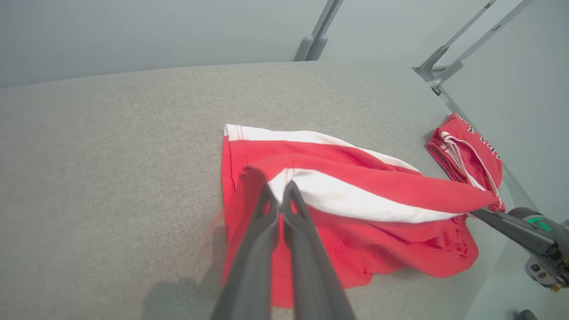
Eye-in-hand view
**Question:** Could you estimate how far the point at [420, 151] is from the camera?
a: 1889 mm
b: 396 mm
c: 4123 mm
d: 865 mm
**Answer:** b: 396 mm

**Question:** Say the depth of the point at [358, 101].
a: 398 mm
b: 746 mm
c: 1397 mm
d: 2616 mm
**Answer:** a: 398 mm

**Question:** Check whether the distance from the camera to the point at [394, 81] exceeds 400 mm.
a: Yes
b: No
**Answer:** a: Yes

